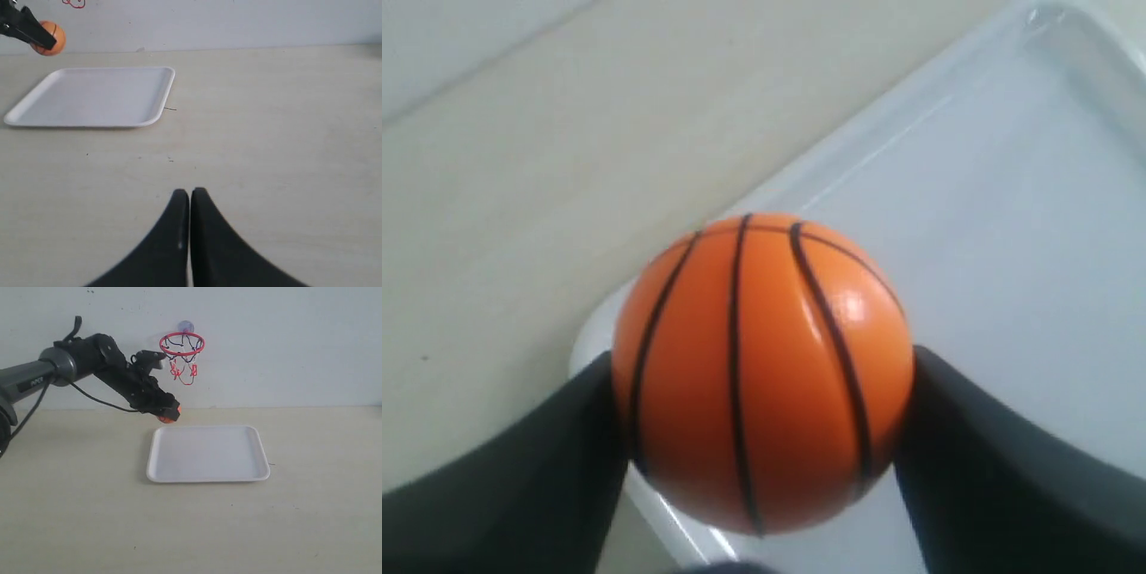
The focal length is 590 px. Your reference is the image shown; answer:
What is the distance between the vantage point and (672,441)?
9.8 centimetres

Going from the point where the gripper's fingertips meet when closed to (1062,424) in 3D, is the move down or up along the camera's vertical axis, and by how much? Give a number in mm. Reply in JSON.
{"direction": "down", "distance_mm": 29}

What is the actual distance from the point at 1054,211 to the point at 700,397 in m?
0.20

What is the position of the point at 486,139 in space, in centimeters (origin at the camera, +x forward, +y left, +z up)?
(22.5, 10.4, 4.6)

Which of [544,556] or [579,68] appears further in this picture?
[579,68]

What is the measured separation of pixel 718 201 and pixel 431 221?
104 mm

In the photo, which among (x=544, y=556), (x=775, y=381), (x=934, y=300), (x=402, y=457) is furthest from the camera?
(x=934, y=300)

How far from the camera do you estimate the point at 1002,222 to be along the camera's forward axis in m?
0.24

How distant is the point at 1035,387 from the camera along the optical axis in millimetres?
224

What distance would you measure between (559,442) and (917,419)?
0.06 m

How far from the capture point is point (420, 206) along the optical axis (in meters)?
0.21

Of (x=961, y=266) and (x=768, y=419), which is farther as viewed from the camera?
(x=961, y=266)

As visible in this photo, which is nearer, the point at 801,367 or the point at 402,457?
the point at 801,367

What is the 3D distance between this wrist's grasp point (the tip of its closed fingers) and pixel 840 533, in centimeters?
10.6

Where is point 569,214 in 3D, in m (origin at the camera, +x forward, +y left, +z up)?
(0.221, 0.072, 0.017)

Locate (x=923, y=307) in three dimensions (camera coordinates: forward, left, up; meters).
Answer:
(0.227, -0.062, -0.018)

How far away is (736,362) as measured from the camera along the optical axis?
9.4 cm

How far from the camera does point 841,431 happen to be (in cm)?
9.5

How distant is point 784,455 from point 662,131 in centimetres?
16.7

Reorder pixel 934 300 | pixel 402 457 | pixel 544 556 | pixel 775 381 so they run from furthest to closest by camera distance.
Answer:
pixel 934 300 > pixel 402 457 > pixel 775 381 > pixel 544 556

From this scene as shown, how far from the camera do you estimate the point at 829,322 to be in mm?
96

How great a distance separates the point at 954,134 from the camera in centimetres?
24.8

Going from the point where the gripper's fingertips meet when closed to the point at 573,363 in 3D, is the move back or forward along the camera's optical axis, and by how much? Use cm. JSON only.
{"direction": "forward", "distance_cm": 8.5}

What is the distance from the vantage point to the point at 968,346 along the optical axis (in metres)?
0.23

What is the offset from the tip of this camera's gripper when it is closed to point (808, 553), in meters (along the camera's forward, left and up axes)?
(0.080, -0.014, -0.067)

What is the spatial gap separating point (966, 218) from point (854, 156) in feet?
0.17

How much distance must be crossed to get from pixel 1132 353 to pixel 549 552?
23.3 cm
